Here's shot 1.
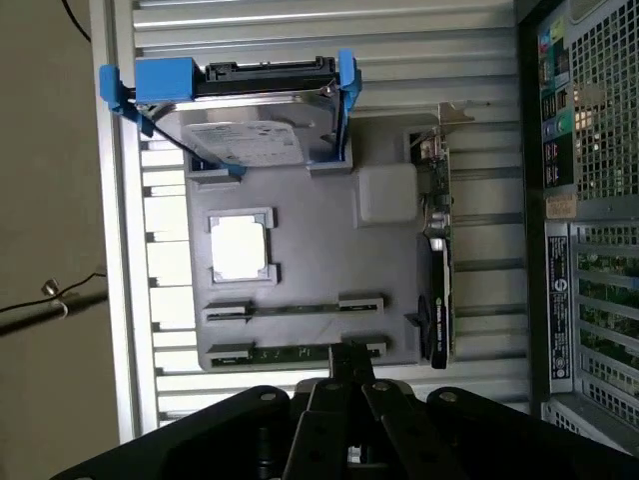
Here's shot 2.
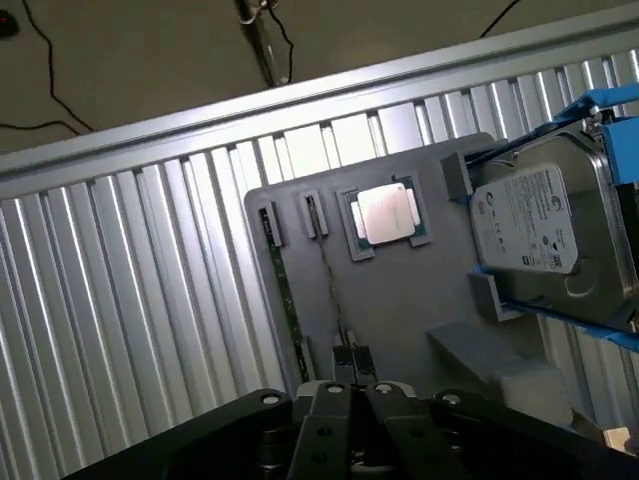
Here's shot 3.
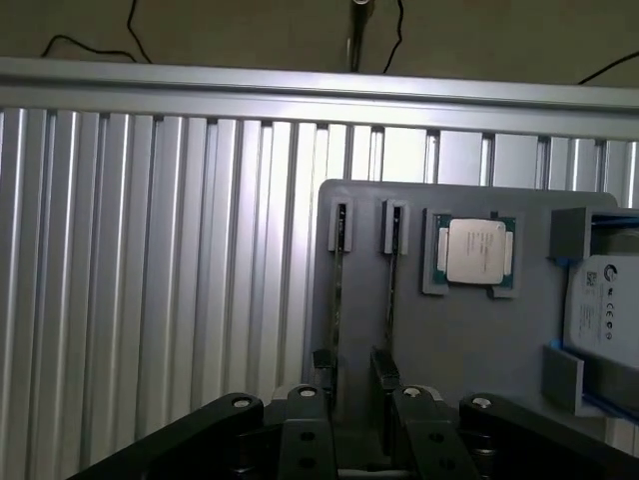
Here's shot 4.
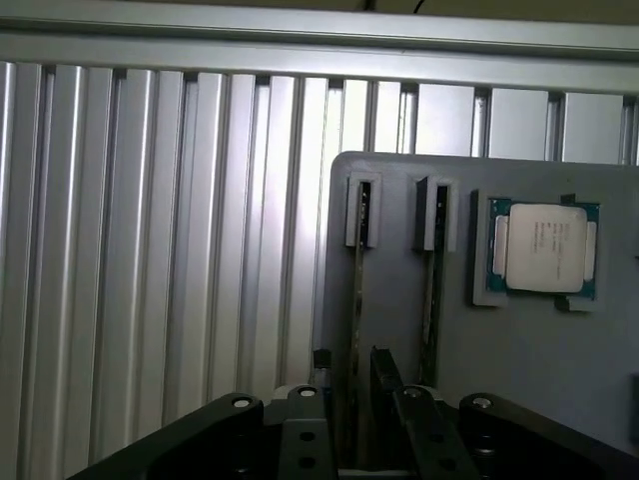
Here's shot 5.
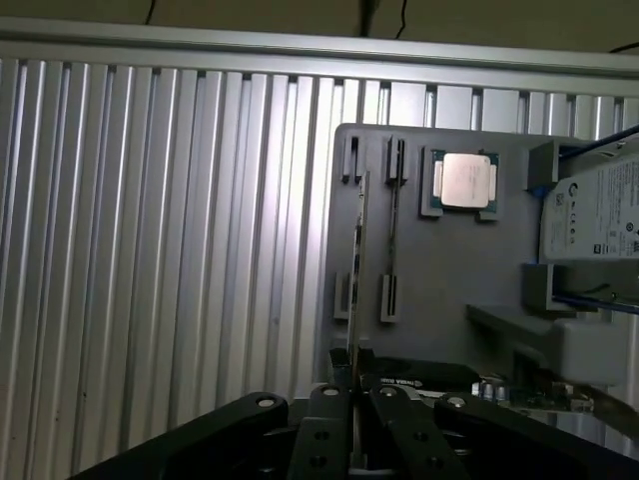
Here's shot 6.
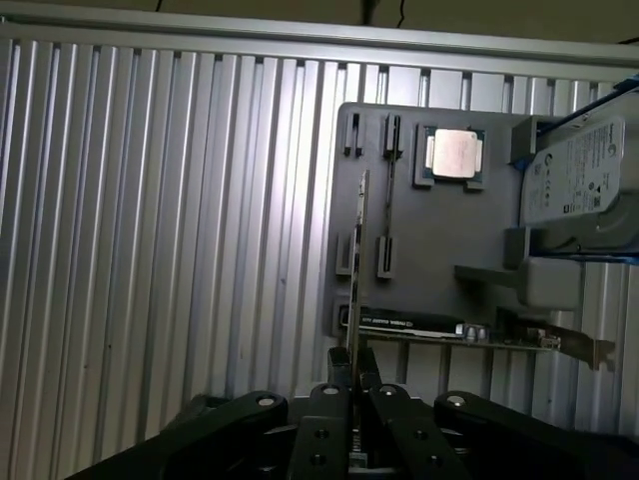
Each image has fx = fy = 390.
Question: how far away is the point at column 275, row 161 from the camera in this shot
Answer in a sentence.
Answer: The estimated depth of the point at column 275, row 161 from the camera is 37.2 cm.

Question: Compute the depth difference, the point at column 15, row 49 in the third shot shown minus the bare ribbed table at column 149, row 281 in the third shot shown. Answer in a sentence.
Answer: The point at column 15, row 49 in the third shot shown is more remote from the camera than the bare ribbed table at column 149, row 281 in the third shot shown by 86.6 cm.

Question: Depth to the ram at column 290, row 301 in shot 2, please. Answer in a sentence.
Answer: The camera sees the ram at column 290, row 301 in shot 2 at a depth of 30.8 cm.

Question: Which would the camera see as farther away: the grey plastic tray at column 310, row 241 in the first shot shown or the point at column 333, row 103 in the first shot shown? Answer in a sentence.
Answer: Depth comparison of the grey plastic tray at column 310, row 241 in the first shot shown and the point at column 333, row 103 in the first shot shown: the farther is the grey plastic tray at column 310, row 241 in the first shot shown.

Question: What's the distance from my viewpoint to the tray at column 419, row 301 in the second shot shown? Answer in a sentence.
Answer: Relative to the camera, the tray at column 419, row 301 in the second shot shown sits at a depth of 31.5 cm.

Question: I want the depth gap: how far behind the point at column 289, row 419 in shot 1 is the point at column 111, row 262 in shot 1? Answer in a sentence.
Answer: The distance from the camera to the point at column 111, row 262 in shot 1 minus the distance to the point at column 289, row 419 in shot 1 comes out to 23.9 cm.

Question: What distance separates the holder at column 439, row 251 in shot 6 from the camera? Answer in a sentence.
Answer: From the lens, the holder at column 439, row 251 in shot 6 is about 35.9 cm away.

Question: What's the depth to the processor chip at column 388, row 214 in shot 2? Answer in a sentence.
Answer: The processor chip at column 388, row 214 in shot 2 sits 30.1 cm from the camera.

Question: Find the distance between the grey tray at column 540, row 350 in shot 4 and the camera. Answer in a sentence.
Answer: Along the camera's viewing axis, the grey tray at column 540, row 350 in shot 4 is 20.2 cm out.

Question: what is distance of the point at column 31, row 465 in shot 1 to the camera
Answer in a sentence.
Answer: Measured from the camera, the point at column 31, row 465 in shot 1 is 122.9 cm away.

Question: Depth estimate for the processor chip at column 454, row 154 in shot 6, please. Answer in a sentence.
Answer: The distance from the camera to the processor chip at column 454, row 154 in shot 6 comes out to 34.7 cm.

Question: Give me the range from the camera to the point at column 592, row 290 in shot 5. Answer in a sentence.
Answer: The camera depth at the point at column 592, row 290 in shot 5 is 25.2 cm.

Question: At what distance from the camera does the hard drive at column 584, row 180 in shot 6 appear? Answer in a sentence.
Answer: The camera sees the hard drive at column 584, row 180 in shot 6 at a depth of 26.8 cm.

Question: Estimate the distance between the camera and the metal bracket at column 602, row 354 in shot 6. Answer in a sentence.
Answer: The distance from the camera to the metal bracket at column 602, row 354 in shot 6 is 23.6 cm.

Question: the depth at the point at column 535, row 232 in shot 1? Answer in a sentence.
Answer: The point at column 535, row 232 in shot 1 sits 32.0 cm from the camera.

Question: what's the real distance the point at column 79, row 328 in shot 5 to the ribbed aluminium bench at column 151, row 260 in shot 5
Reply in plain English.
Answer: Straight-line distance, the point at column 79, row 328 in shot 5 to the ribbed aluminium bench at column 151, row 260 in shot 5: 8.6 cm.

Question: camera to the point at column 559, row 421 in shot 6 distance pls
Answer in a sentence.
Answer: The range from the camera to the point at column 559, row 421 in shot 6 is 35.8 cm.

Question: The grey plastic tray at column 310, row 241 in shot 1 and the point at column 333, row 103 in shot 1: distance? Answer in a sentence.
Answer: distance from the grey plastic tray at column 310, row 241 in shot 1 to the point at column 333, row 103 in shot 1 is roughly 15.1 cm

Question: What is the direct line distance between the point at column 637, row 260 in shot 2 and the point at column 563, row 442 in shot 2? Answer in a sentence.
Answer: distance from the point at column 637, row 260 in shot 2 to the point at column 563, row 442 in shot 2 is roughly 12.7 cm

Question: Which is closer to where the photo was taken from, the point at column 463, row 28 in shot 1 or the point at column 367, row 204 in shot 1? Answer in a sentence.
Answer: Between the point at column 463, row 28 in shot 1 and the point at column 367, row 204 in shot 1, the lens is nearest to the point at column 367, row 204 in shot 1.

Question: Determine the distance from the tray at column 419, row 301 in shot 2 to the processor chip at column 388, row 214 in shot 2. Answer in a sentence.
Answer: The real-world distance between the tray at column 419, row 301 in shot 2 and the processor chip at column 388, row 214 in shot 2 is approximately 7.5 cm.

